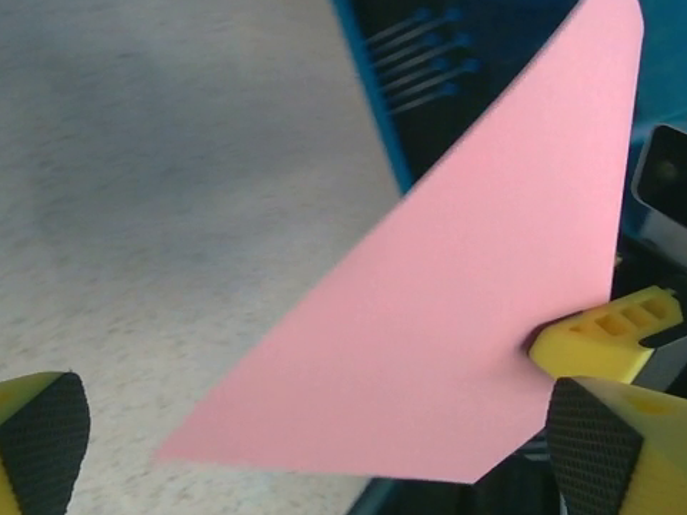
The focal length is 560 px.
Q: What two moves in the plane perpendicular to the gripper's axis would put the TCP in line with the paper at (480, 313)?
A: Right by 57mm, then down by 51mm.
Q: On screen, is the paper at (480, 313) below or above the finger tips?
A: Above.
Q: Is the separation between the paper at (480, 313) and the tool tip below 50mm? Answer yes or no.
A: No.
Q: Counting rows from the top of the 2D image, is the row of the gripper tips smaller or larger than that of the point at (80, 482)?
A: Smaller.
